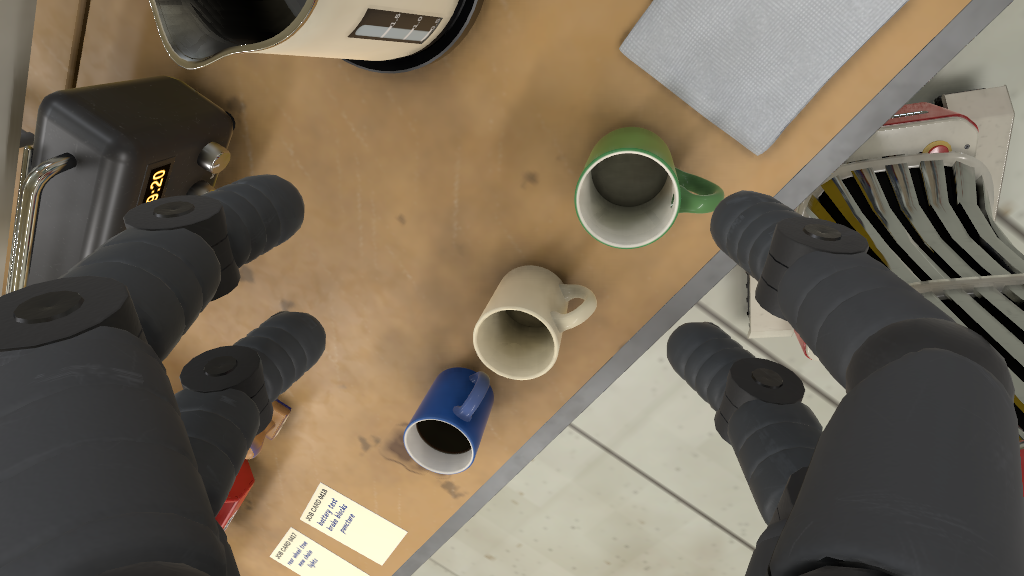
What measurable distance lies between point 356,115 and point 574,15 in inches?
8.87

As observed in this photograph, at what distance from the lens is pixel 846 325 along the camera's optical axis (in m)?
0.084

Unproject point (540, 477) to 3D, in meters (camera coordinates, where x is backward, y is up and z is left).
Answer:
(-1.946, -0.678, -0.102)

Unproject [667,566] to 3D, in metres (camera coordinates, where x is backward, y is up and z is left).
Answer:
(-2.015, -1.031, -0.576)

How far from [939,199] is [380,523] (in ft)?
3.606

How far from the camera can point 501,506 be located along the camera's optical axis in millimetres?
2058

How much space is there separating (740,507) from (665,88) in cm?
174.4

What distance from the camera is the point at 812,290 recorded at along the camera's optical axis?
9.3 centimetres

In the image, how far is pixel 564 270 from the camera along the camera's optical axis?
557 mm

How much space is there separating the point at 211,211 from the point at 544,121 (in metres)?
0.425

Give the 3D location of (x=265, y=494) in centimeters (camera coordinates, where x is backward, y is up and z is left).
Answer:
(-83.7, -31.8, 37.9)

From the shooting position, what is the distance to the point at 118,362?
0.210 feet

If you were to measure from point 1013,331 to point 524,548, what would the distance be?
1827 millimetres

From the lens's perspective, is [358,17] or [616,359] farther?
[616,359]

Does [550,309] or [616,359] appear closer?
[550,309]

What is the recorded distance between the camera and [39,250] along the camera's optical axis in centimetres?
48.6

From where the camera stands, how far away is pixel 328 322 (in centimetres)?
65.5

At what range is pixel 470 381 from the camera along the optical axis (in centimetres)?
61.9

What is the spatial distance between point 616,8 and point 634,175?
0.137m

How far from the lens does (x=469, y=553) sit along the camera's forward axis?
2225mm

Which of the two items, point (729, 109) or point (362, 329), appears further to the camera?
point (362, 329)

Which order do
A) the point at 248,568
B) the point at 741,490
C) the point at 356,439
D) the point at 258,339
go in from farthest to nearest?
the point at 741,490
the point at 248,568
the point at 356,439
the point at 258,339

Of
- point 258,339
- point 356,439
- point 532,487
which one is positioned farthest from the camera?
point 532,487
